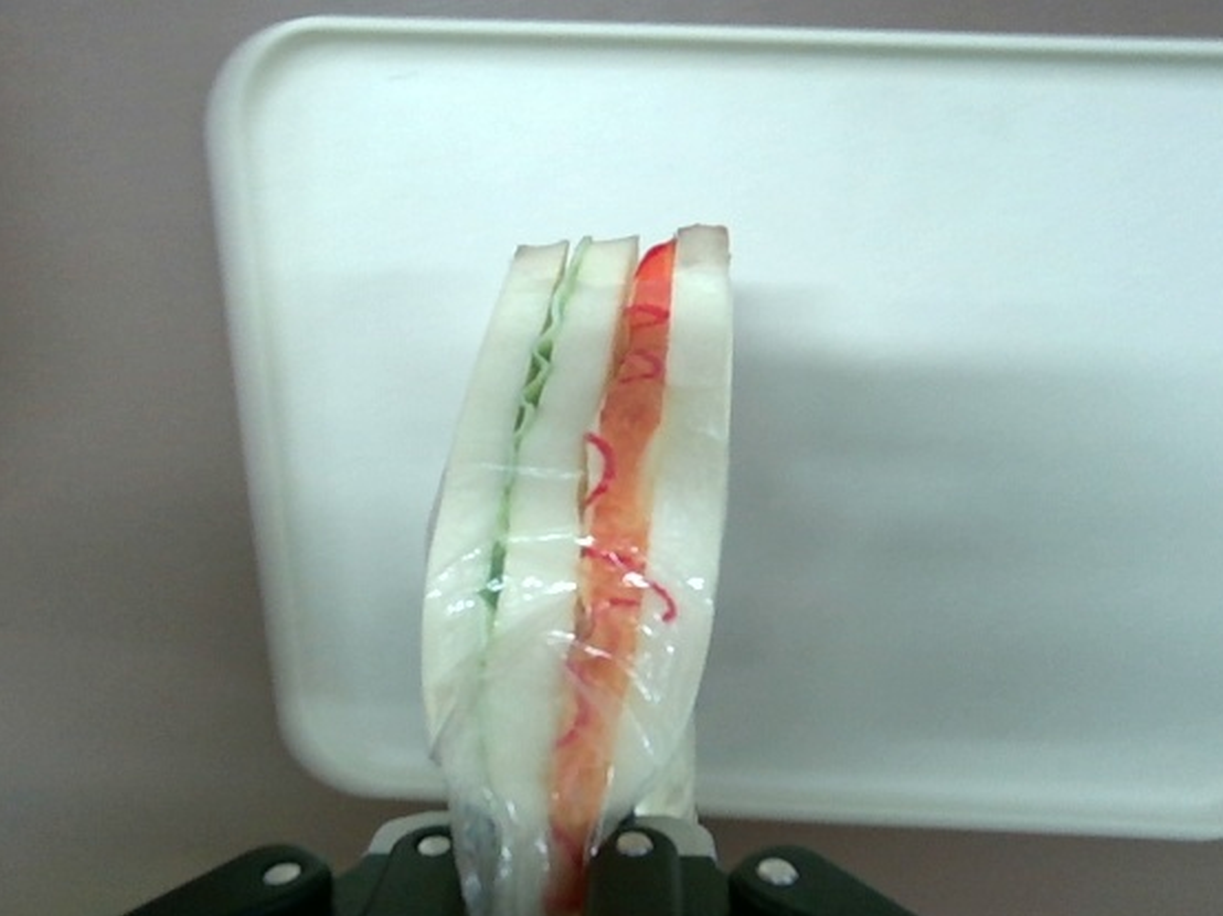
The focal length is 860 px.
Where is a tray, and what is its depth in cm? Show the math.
Pixel: (1016, 405)
Edge pixels: (756, 815), (776, 32)
Span in the image = sqrt((776 - 756)^2 + (815 - 32)^2) = 783 px
True span: about 27.5 cm
Distance = focal length * true span / span in the image = 860 * 27.5 / 783 = 30.2 cm
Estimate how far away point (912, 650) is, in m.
0.310
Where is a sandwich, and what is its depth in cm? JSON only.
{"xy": [581, 559], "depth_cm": 12.9}
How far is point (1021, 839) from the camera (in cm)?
33.9
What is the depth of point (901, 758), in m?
0.327
